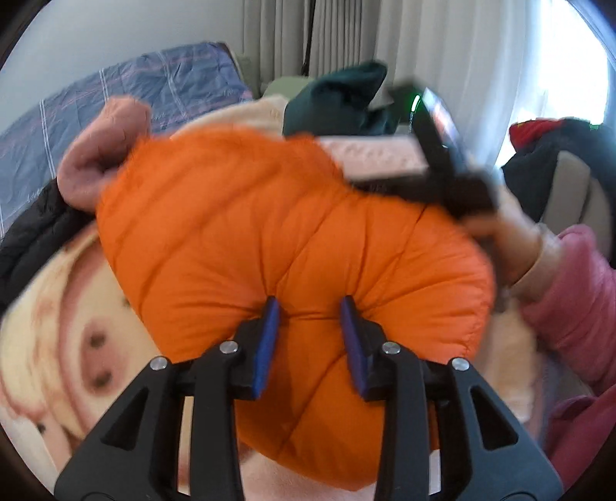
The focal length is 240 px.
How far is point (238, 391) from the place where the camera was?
0.206ft

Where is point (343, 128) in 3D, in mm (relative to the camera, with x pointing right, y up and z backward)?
(63, 209, -387)

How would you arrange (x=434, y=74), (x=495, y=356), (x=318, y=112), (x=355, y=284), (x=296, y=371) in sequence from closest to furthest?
(x=296, y=371)
(x=355, y=284)
(x=495, y=356)
(x=318, y=112)
(x=434, y=74)

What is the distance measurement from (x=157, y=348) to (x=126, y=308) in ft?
0.165

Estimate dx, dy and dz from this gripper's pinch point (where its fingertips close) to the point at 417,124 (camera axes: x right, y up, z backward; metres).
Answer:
(0.083, 0.125, -0.017)

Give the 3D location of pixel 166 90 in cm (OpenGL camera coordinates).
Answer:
(-61.9, 66.6, -72.1)

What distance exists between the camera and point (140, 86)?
2.067 ft

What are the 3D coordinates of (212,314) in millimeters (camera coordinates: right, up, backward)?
(-47, -35, -104)

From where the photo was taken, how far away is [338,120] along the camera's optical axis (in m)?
0.383

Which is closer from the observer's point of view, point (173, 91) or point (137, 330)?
point (137, 330)

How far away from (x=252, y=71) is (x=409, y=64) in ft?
2.846

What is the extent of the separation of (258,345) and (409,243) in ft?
0.305

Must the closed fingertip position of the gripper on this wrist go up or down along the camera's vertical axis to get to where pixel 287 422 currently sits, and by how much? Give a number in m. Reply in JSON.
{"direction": "down", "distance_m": 0.045}

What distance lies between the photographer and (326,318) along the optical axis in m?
0.116

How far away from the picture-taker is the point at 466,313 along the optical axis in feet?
0.300

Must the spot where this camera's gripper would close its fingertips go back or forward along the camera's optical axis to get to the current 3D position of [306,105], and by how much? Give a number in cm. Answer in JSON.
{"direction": "forward", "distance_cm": 28.7}

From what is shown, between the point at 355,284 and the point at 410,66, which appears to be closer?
the point at 355,284

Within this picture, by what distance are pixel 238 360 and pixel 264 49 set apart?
161.7 centimetres

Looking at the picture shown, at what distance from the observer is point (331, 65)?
0.935 meters

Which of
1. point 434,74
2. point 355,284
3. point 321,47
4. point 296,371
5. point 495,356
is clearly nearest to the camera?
point 296,371

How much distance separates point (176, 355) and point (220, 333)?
0.030 m

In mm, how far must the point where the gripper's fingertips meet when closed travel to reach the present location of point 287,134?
559

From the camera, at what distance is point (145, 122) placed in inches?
11.46

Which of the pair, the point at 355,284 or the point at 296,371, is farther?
the point at 355,284

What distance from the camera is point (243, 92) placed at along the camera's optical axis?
37.06 inches

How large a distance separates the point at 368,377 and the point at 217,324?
0.238 ft

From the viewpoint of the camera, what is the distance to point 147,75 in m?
0.636
